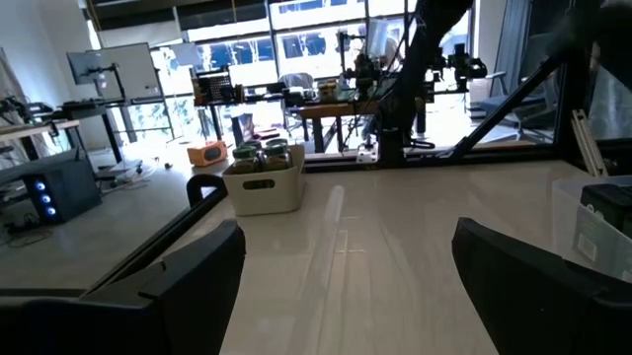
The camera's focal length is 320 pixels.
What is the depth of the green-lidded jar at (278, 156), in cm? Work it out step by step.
Physical size ≈ 5.2 cm
Edge pixels: (265, 158), (289, 156)
Apparent size = √((289 - 265)² + (158 - 156)²) = 24 px
Depth = focal length × physical size / apparent size = 320 × 5.2 / 24 = 69.3 cm
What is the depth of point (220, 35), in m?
3.849
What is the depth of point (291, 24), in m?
3.731
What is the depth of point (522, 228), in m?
0.478
